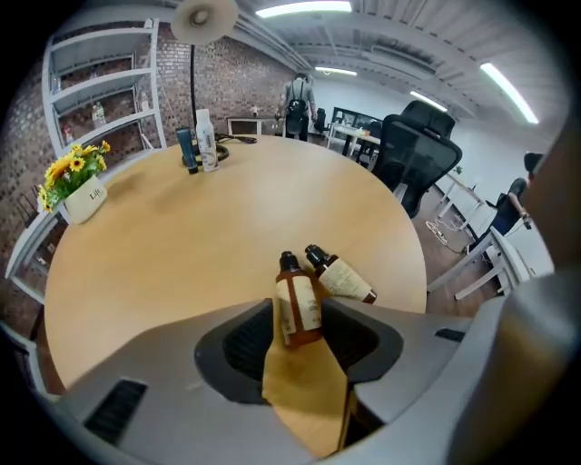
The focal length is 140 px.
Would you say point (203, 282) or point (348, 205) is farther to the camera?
point (348, 205)

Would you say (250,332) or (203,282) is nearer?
(250,332)

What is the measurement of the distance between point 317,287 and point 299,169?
0.311 metres

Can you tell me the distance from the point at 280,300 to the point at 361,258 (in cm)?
12.1

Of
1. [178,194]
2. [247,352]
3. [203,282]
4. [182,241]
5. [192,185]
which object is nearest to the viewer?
[247,352]

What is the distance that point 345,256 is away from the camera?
172 millimetres

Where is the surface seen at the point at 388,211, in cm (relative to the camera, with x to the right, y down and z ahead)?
(20.8, -3.9, 26.5)

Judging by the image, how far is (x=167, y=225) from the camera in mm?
170

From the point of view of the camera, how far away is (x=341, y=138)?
4.244 meters

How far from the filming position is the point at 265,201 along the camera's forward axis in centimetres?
23.6

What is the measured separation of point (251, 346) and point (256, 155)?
0.468 m

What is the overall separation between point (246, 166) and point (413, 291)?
1.401 ft

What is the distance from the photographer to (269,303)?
0.308ft

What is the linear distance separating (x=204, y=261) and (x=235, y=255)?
3.8 cm

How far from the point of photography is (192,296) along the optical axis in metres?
0.114

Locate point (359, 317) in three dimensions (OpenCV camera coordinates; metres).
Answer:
(0.035, 0.047, 0.062)

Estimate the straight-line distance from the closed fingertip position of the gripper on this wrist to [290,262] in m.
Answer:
0.031

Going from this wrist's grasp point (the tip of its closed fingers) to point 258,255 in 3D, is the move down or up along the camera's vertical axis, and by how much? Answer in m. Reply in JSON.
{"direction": "up", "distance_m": 0.022}

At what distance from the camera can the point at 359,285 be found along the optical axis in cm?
11.6

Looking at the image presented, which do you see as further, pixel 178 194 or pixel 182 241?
pixel 178 194

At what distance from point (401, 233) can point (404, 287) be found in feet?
0.381

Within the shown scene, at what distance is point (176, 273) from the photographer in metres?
0.126

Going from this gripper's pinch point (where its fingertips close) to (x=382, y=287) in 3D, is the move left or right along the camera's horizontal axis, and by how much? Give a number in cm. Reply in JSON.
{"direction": "right", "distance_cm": 10.1}

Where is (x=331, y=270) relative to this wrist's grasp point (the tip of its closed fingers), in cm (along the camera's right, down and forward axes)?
(2.9, -1.4, 1.5)

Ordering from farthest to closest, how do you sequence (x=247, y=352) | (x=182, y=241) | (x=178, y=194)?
(x=178, y=194) > (x=182, y=241) > (x=247, y=352)

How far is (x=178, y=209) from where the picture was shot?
0.197 metres

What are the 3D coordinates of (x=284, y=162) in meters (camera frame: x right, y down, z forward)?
(-0.027, -0.199, 0.383)
